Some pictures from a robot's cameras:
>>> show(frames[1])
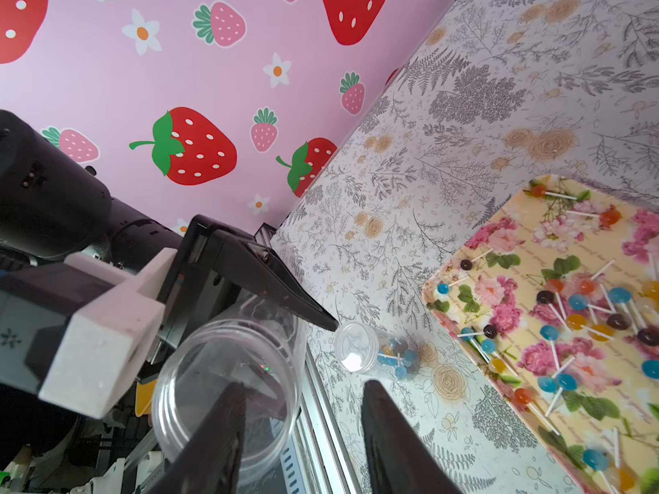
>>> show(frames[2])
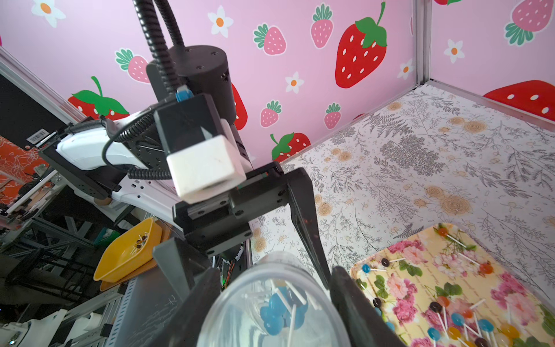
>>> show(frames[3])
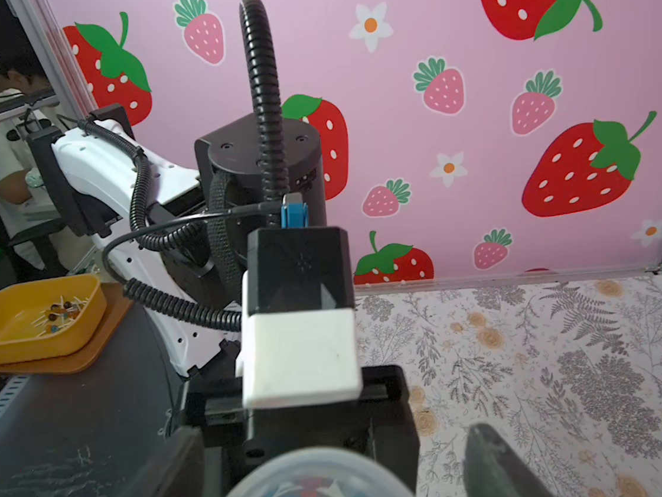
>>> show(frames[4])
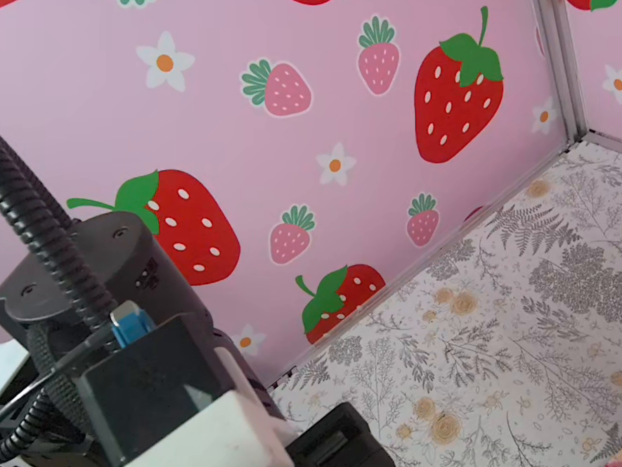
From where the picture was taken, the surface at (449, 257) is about 759mm away.
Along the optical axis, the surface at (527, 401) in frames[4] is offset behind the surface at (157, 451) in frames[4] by 403mm.
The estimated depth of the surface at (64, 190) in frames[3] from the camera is 381mm.
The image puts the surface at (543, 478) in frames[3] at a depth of 498mm.
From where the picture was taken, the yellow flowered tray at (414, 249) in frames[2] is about 372mm away.
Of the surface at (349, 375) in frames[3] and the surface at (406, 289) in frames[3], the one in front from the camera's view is the surface at (349, 375) in frames[3].
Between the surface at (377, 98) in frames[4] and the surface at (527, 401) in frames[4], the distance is 445mm.
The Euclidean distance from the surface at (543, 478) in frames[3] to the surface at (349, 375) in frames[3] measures 514mm.
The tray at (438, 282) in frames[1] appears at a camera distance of 413mm.
